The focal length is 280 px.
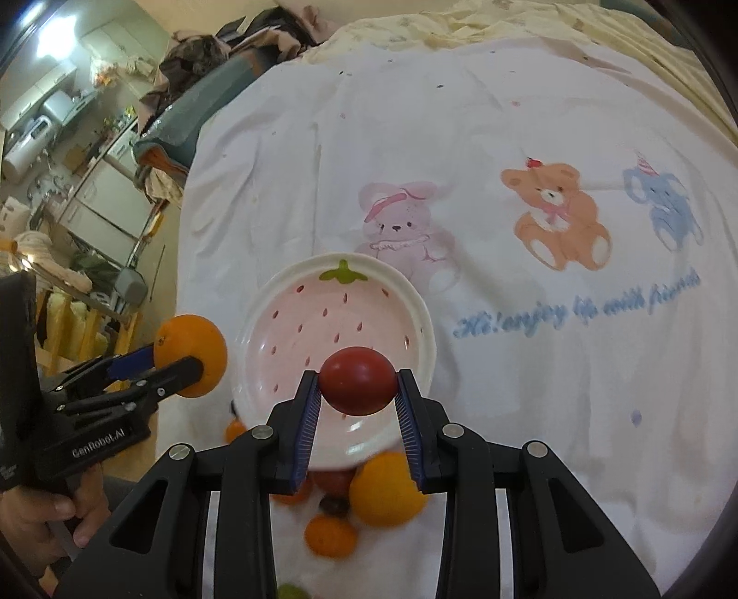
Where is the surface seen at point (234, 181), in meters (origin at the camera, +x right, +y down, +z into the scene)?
(-0.201, -0.204, 0.399)

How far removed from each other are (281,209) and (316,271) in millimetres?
131

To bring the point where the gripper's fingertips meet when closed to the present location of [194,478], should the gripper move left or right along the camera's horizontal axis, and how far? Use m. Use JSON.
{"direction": "left", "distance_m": 0.045}

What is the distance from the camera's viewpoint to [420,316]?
0.747 ft

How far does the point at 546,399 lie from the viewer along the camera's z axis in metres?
0.168

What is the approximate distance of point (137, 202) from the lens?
1830 mm

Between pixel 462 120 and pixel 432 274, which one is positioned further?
pixel 462 120

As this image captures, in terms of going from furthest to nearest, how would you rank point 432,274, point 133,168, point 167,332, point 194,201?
point 133,168 → point 194,201 → point 432,274 → point 167,332

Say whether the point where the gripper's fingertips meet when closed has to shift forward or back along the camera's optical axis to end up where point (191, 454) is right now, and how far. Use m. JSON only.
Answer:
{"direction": "back", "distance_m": 0.068}

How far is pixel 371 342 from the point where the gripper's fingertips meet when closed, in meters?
0.126

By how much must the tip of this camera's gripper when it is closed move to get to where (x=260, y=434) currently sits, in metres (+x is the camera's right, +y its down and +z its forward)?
(-0.030, 0.001, -0.055)

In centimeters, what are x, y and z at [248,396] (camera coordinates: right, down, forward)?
(-10.6, 8.7, 25.3)

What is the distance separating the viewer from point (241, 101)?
43.8 cm

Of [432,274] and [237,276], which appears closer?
[432,274]

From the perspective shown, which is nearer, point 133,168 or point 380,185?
point 380,185

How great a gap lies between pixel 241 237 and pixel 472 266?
29.0 cm

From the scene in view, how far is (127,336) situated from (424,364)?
1.511 meters

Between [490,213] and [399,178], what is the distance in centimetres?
11.8

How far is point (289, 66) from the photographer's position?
49.5cm

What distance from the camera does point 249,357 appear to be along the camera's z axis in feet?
0.903

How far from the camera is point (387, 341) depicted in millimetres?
248

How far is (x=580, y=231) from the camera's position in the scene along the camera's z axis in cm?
19.8

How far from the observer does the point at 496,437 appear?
0.576ft

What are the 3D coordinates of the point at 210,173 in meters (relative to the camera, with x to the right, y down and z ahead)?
(-0.247, -0.222, 0.392)

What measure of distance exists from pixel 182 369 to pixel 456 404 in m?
0.196

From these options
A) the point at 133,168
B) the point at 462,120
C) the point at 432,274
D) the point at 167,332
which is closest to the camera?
the point at 167,332

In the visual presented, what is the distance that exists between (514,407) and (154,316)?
1.723 m
